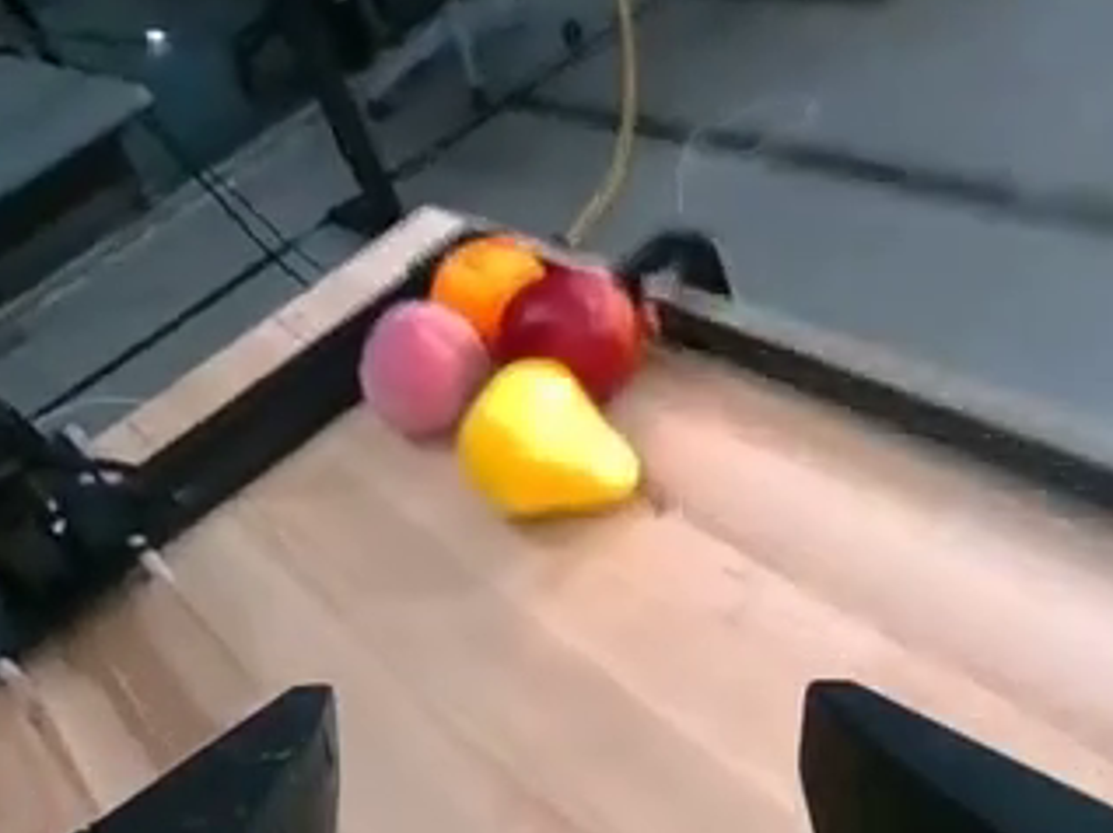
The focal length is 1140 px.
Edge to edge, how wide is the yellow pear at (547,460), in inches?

2.8 inches

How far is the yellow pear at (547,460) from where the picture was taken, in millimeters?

575 millimeters

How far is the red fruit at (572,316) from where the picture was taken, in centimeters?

62.7 centimeters

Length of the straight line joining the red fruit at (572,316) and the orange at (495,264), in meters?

0.104 meters

